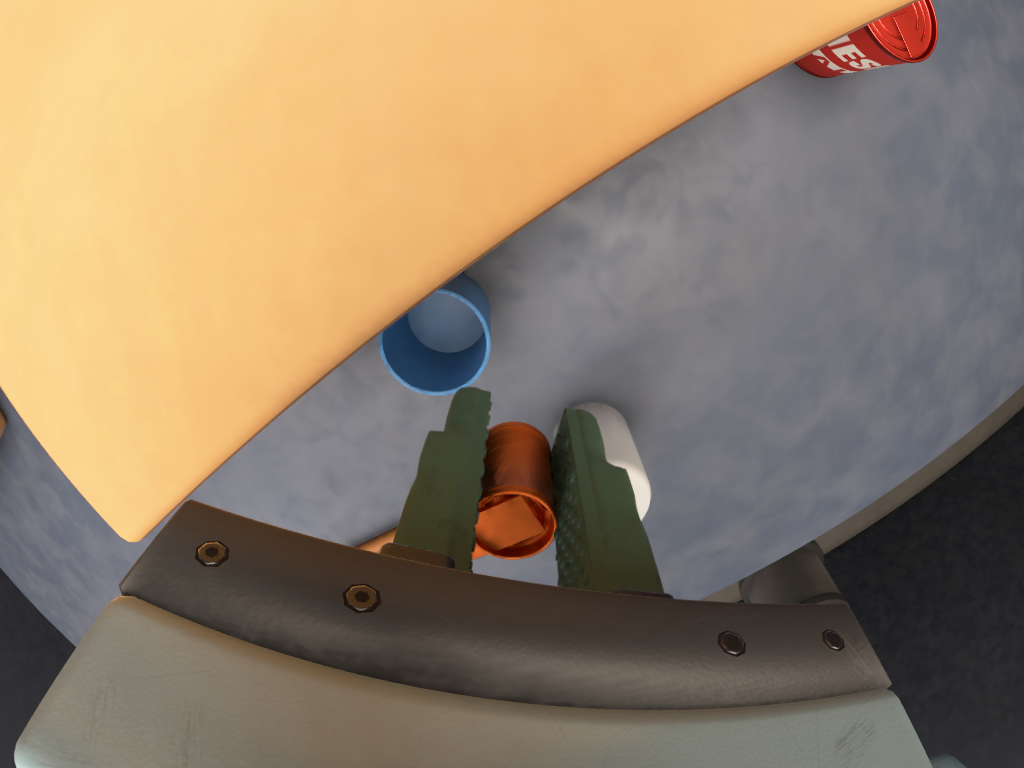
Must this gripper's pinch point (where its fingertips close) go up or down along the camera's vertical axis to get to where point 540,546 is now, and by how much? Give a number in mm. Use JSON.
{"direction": "down", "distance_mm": 30}

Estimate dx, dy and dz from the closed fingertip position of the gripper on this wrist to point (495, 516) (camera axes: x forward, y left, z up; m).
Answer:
(-0.028, 0.007, -0.021)

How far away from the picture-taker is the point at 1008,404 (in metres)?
1.28

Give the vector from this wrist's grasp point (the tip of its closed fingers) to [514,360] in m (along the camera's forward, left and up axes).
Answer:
(0.176, 0.001, 0.029)

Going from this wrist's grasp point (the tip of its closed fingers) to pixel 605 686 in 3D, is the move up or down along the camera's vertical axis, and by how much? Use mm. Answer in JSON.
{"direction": "down", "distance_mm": 22}

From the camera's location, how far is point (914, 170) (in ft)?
0.85

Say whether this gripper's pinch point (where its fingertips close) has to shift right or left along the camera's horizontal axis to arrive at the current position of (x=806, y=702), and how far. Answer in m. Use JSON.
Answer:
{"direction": "right", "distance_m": 0.037}

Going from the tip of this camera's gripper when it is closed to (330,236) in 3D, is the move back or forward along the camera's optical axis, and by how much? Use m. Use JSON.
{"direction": "back", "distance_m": 0.051}

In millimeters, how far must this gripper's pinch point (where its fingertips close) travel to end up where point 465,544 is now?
69

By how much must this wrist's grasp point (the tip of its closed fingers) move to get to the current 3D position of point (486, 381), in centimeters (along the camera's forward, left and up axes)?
(18.2, 2.0, 1.5)

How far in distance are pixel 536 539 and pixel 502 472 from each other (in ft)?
0.07

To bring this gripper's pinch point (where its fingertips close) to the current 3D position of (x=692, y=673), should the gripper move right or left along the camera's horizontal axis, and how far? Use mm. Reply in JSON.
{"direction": "right", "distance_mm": 20}

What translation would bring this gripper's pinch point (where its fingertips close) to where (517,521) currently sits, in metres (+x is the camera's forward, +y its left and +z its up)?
(-0.027, 0.001, -0.022)

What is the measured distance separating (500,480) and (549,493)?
14 millimetres

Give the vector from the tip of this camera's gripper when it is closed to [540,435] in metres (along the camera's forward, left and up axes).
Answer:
(-0.002, -0.006, -0.002)

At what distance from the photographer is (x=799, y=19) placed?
7.7cm

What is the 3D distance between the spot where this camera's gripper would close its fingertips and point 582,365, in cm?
18.4

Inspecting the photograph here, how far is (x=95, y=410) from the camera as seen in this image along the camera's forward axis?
12.1 centimetres

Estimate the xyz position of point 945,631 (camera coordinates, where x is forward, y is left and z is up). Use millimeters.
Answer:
(987, -1352, -772)

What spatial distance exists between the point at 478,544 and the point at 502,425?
0.126 ft
